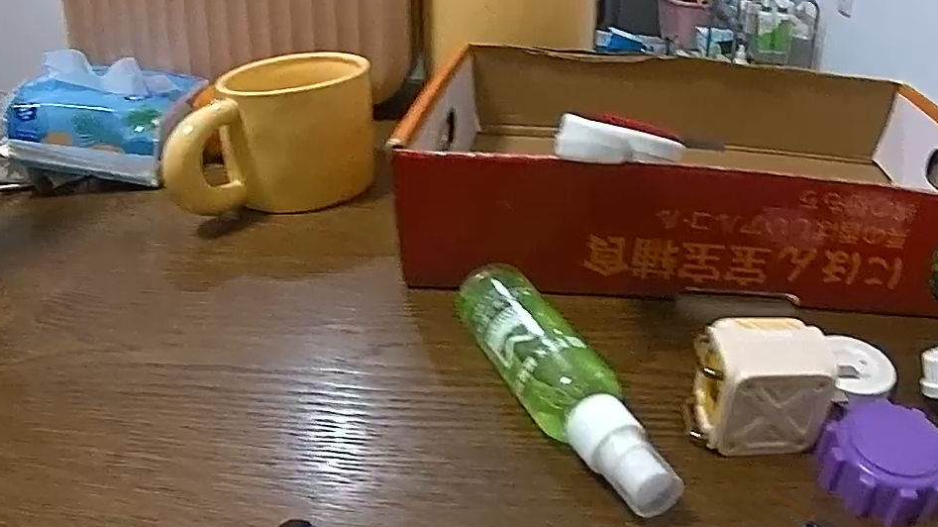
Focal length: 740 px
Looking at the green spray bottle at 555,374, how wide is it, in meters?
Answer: approximately 0.031 m
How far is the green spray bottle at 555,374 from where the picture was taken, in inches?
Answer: approximately 10.0 in
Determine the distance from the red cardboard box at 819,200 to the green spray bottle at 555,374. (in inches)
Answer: approximately 5.8 in
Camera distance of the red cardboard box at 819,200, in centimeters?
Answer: approximately 30.9 cm
